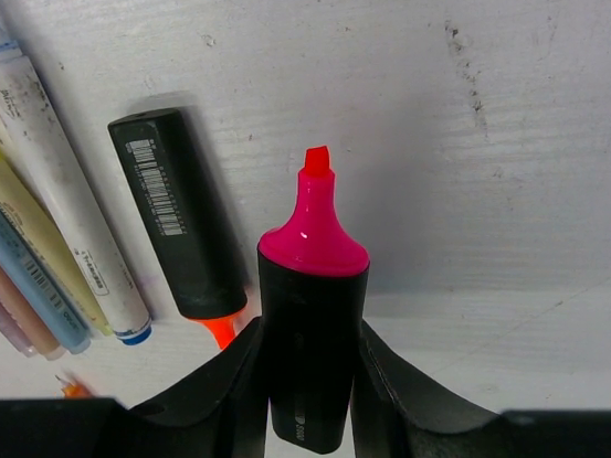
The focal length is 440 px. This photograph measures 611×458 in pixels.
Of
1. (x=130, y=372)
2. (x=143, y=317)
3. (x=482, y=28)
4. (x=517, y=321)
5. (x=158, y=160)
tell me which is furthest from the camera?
(x=130, y=372)

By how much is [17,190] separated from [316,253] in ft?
0.409

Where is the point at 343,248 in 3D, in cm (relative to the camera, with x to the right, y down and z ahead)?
(0.8, 0.5, 9.8)

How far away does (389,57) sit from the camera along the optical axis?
0.115 m

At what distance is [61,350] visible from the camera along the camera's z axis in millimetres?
206

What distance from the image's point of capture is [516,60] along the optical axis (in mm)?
110

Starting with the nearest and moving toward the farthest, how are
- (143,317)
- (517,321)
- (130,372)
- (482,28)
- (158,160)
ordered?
(482,28)
(158,160)
(517,321)
(143,317)
(130,372)

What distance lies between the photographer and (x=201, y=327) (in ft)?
0.604

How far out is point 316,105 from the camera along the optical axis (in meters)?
0.126

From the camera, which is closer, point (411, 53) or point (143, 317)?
point (411, 53)

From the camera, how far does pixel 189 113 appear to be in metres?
0.134

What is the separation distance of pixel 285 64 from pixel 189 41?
0.092 ft

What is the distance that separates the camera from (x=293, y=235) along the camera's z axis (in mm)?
98

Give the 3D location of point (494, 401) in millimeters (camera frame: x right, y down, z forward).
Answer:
(78, 71, 175)

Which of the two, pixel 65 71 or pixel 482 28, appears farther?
pixel 65 71

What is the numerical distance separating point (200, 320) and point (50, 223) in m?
0.070

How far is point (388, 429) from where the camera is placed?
0.212 feet

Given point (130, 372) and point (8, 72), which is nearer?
point (8, 72)

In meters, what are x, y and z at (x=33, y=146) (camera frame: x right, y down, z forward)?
(-0.085, -0.026, 0.137)

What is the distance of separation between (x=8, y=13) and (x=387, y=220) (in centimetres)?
12.9

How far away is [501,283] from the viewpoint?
0.145 m

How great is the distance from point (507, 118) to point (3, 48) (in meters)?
0.143

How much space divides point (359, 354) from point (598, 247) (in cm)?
8.5
